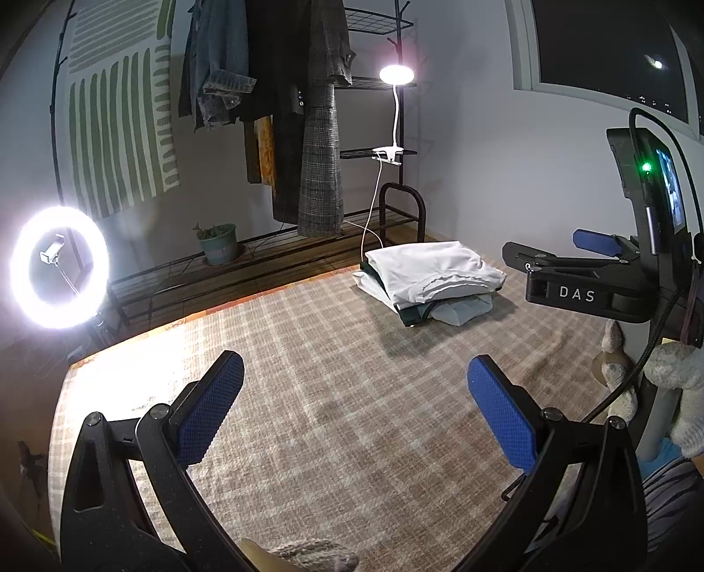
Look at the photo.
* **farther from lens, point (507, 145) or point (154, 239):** Point (154, 239)
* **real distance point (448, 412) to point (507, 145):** 119.0 centimeters
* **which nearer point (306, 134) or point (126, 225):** Point (306, 134)
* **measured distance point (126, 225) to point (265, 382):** 140.2 centimeters
